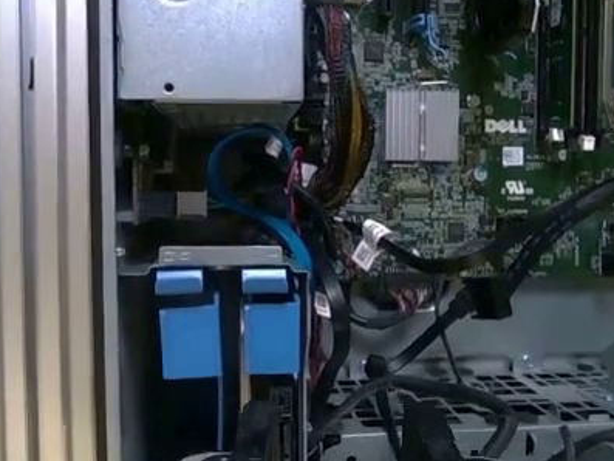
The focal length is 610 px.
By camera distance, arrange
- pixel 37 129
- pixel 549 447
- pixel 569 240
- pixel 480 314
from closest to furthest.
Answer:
1. pixel 480 314
2. pixel 549 447
3. pixel 37 129
4. pixel 569 240

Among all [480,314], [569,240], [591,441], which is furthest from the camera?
[569,240]

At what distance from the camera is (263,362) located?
222mm

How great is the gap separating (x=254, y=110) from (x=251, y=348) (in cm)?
8.6

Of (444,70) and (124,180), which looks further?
(444,70)

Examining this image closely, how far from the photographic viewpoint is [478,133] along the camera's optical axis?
36.8 centimetres

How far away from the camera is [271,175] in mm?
284

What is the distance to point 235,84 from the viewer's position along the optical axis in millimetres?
206

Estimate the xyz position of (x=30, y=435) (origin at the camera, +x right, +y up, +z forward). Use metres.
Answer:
(-0.169, -0.125, 0.364)

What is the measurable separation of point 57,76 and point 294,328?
23.3cm

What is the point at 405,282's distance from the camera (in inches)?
14.33

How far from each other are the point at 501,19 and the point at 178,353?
0.227 metres

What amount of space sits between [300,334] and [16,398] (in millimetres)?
230

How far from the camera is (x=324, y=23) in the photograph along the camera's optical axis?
0.279 meters

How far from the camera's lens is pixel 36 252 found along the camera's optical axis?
36.0cm

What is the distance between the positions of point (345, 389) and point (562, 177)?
18.4 cm

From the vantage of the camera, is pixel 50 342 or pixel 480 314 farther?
pixel 50 342

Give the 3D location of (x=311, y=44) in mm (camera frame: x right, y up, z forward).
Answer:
(2, 94, 310)

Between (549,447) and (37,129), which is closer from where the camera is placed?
(549,447)

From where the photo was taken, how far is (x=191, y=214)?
0.875 feet

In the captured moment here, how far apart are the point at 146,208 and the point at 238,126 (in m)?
0.058

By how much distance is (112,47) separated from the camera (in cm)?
19.7

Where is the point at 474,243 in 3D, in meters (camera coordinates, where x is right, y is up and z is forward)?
(0.100, -0.008, 0.370)
